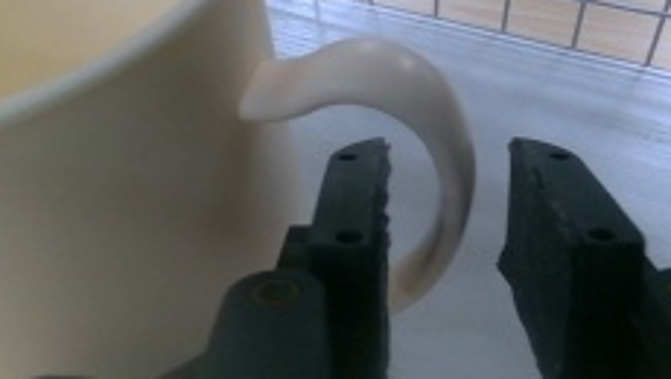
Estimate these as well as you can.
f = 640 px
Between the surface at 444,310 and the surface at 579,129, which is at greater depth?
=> the surface at 579,129
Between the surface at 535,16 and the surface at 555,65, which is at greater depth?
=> the surface at 535,16
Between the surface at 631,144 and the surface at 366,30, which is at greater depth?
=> the surface at 366,30
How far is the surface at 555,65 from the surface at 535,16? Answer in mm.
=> about 51 mm
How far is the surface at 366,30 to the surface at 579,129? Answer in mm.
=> about 83 mm
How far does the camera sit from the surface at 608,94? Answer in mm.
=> about 191 mm
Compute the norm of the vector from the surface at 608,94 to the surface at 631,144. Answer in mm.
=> about 22 mm
